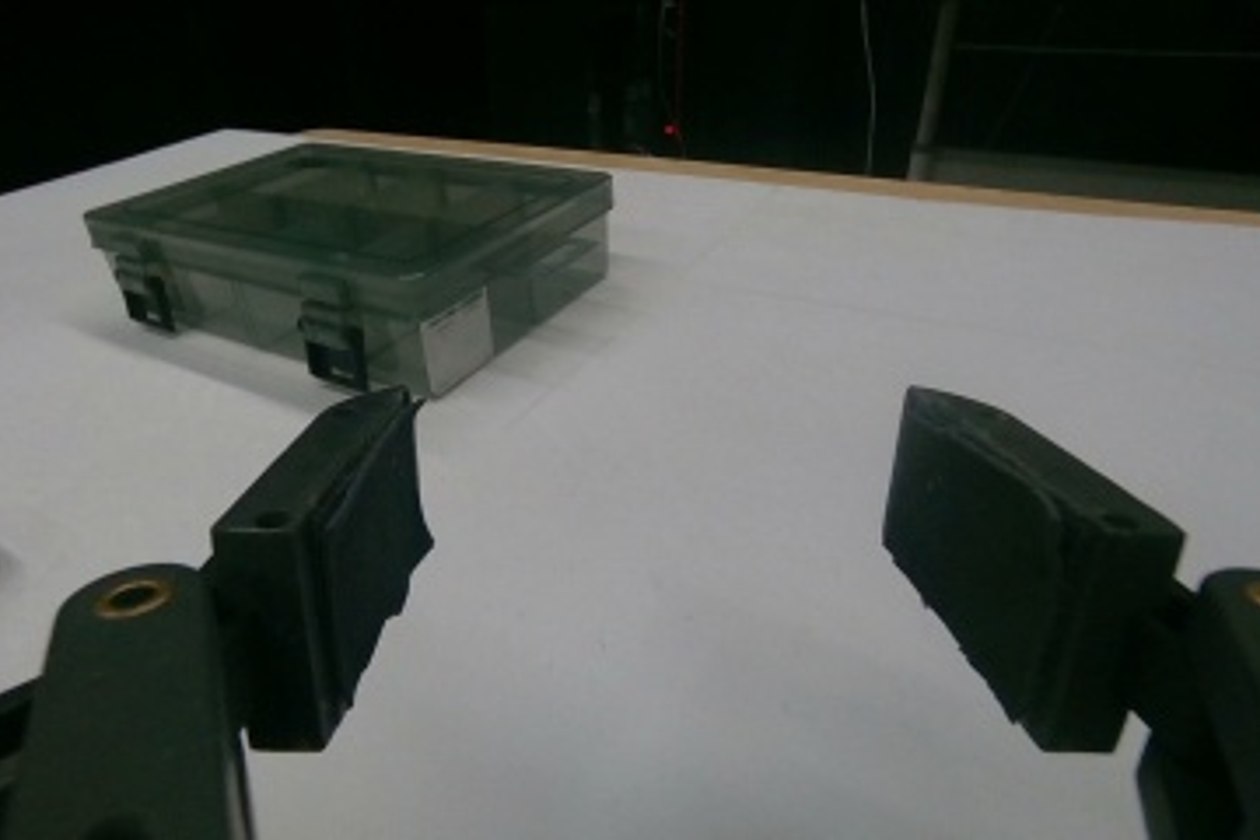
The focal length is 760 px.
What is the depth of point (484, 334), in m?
0.282
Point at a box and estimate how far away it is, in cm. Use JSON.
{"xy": [376, 260], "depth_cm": 25.3}
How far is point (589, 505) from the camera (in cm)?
21.8
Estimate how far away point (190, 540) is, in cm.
21.5
